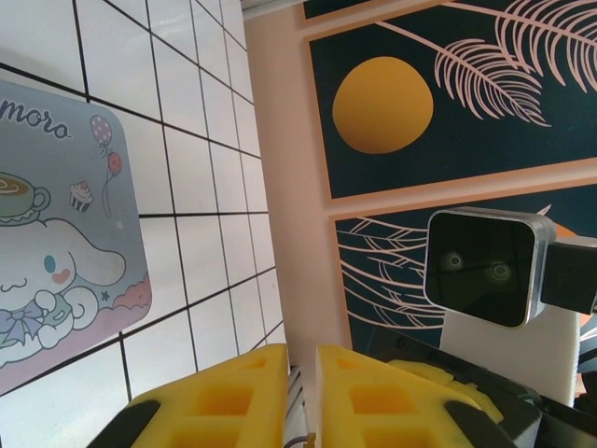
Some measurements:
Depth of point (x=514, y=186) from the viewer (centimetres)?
62.0 centimetres
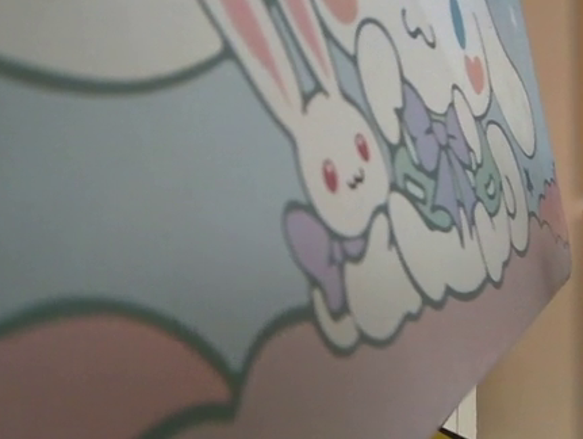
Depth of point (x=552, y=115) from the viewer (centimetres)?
60.6 centimetres
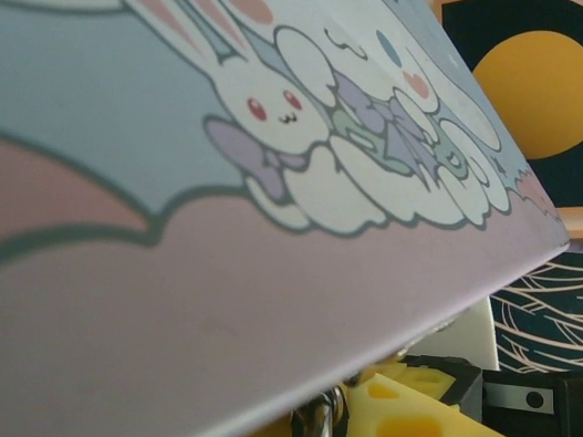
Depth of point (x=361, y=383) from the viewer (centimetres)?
8.2 centimetres
